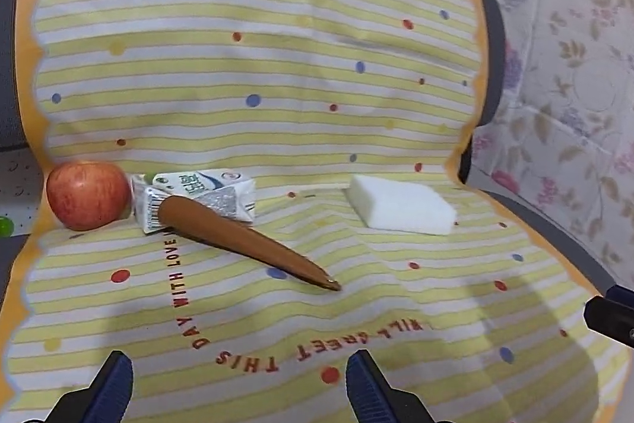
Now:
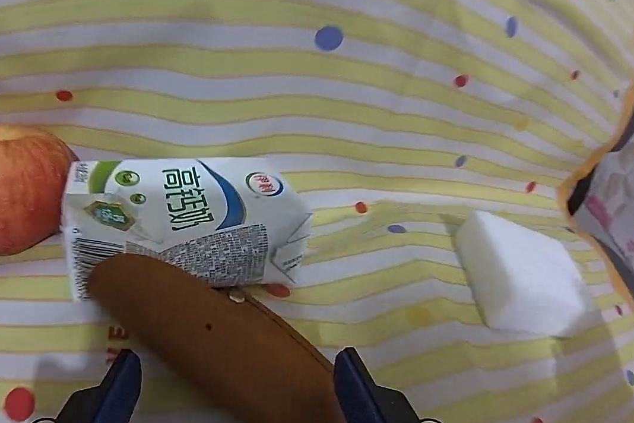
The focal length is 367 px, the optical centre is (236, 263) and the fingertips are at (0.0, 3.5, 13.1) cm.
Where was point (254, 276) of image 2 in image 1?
[232, 211]
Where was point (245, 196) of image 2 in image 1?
[222, 181]
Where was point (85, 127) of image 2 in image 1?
[132, 160]
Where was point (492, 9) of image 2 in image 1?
[343, 61]
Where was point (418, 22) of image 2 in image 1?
[298, 81]
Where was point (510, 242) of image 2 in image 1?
[376, 185]
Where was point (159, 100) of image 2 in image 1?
[173, 141]
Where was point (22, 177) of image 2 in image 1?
[107, 179]
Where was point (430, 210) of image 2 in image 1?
[334, 187]
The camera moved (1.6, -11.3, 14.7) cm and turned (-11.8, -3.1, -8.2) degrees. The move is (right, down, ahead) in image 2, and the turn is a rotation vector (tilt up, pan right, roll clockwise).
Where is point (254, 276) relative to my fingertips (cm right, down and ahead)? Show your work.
Match in image 1: (232, 211)
Lens distortion: small
With the camera's turn undone = (232, 211) rotated by (11.8, 3.1, 8.2) degrees = (266, 132)
Parallax in y = 132 - 276 = -144 px
Pixels from centre = 132 - 263 = -131 px
Depth = (focal length × move down - pixels from centre × move ahead) / parallax = (367 × (-11.3) - (-131) × 14.7) / (-144) = (-4147.1 - (-1925.7)) / (-144) = -2221.4 / (-144) = 15.4 cm
Right of the camera = (x - centre x) × depth / focal length = (254 - 236) × 15.4 / 367 = 0.8 cm
Down from the camera = (y - centre y) × depth / focal length = (276 - 263) × 15.4 / 367 = 0.5 cm
Offset = (right, down, depth) - fingertips = (0.8, 0.5, 15.4) - (0.0, 3.5, 13.1) = (0.8, -3.0, 2.3) cm
Is that point where the fingertips would close? no
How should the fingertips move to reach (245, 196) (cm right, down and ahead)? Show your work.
Match in image 1: (222, 181)
Lens distortion: small
With the camera's turn undone = (222, 181) rotated by (11.8, 3.1, 8.2) degrees = (260, 97)
Parallax in y = 97 - 196 = -99 px
Pixels from centre = 97 - 263 = -166 px
Depth = (focal length × move down - pixels from centre × move ahead) / parallax = (367 × (-11.3) - (-166) × 14.7) / (-99) = (-4147.1 - (-2440.2)) / (-99) = -1706.9 / (-99) = 17.2 cm
Right of the camera = (x - centre x) × depth / focal length = (245 - 236) × 17.2 / 367 = 0.4 cm
Down from the camera = (y - centre y) × depth / focal length = (196 - 263) × 17.2 / 367 = -3.1 cm
Offset = (right, down, depth) - fingertips = (0.4, -3.1, 17.2) - (0.0, 3.5, 13.1) = (0.4, -6.6, 4.1) cm
Is that point where the fingertips would close? no
